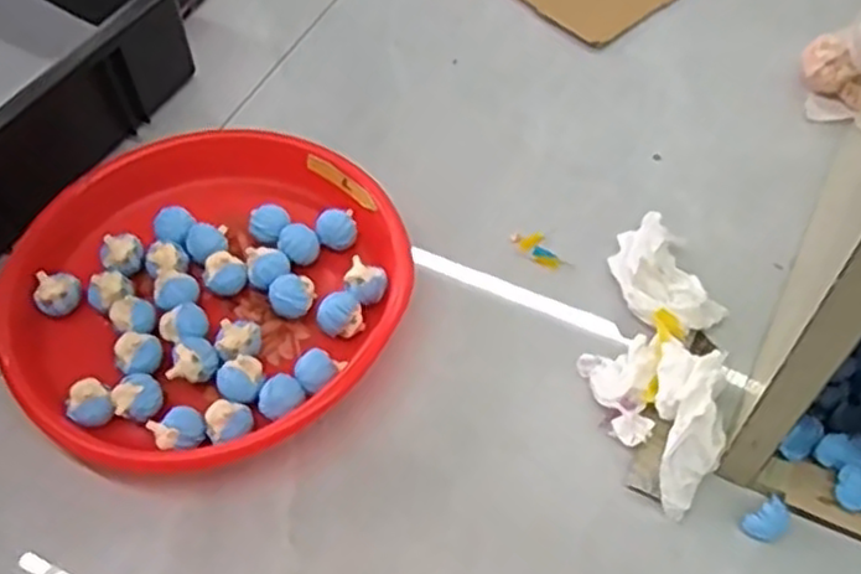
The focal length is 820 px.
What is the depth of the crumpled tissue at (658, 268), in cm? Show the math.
Endpoints: (645, 213), (720, 321)
True size: about 8.4 cm
Size in the image = sqrt((720 - 645)^2 + (321 - 213)^2) = 131 px
Distance from the camera = focal length * true size / size in the image = 820 * 8.4 / 131 = 52.6 cm
